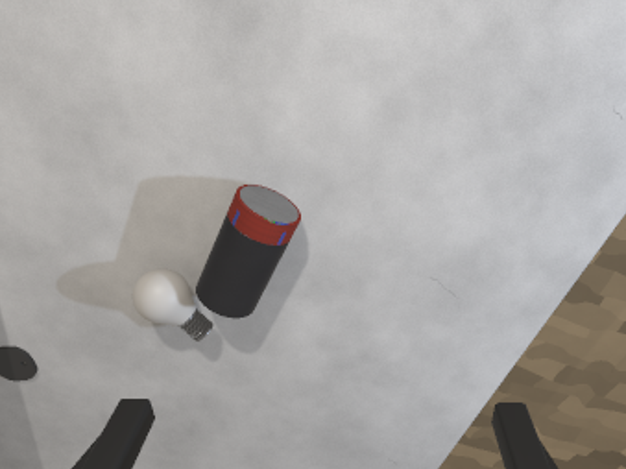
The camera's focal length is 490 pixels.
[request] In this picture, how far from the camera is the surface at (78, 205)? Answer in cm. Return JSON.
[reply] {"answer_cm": 27}
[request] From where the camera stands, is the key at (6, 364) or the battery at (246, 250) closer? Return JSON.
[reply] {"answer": "battery"}
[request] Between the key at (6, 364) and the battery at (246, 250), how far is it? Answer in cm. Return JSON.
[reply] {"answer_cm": 20}
